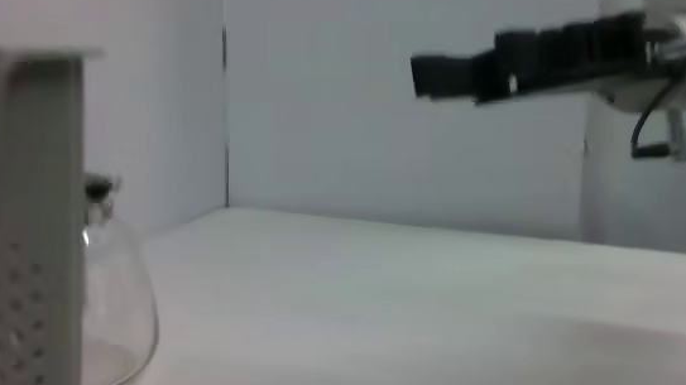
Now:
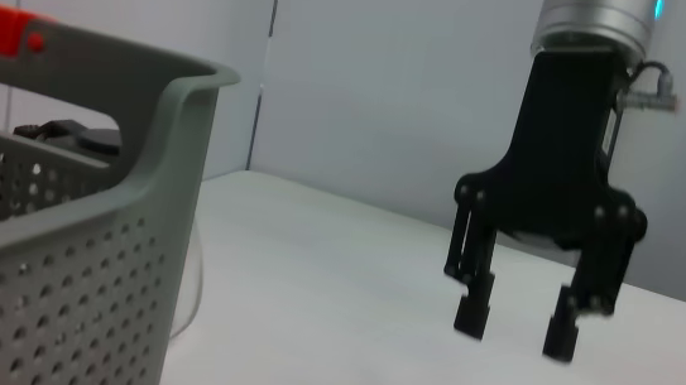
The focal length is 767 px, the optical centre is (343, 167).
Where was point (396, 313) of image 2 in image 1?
[384, 321]
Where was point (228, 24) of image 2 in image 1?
[172, 61]
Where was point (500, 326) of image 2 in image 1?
[501, 316]
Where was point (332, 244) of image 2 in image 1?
[315, 265]
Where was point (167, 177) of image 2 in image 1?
[13, 166]
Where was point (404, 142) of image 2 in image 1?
[379, 150]
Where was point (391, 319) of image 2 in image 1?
[378, 328]
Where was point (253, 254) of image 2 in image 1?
[227, 288]
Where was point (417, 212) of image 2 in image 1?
[406, 221]
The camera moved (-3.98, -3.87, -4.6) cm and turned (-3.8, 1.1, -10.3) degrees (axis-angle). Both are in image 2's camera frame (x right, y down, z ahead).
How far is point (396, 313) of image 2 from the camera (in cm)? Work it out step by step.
Match in image 1: (384, 321)
Lens distortion: small
Without the rotation = (384, 321) rotated by (3.8, -1.1, 10.3) degrees = (346, 272)
Parallax in x = 346 - 396 = -50 px
Pixels from centre = 346 - 343 = 3 px
Depth = (focal length * move right - pixels from centre * move ahead) / parallax = (767 * (-3.98) - 3 * (-4.6)) / (-50) = (-3052.66 - (-13.8)) / (-50) = -3038.86 / (-50) = 60.8 cm
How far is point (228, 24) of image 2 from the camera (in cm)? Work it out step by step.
Match in image 1: (172, 61)
Lens distortion: small
Without the rotation = (172, 61) rotated by (3.8, -1.1, 10.3) degrees = (181, -23)
Parallax in x = 181 - 228 = -47 px
Pixels from centre = 181 - 343 = -162 px
Depth = (focal length * move right - pixels from centre * move ahead) / parallax = (767 * (-3.98) - (-162) * (-4.6)) / (-47) = (-3052.66 - 745.2) / (-47) = -3797.86 / (-47) = 80.8 cm
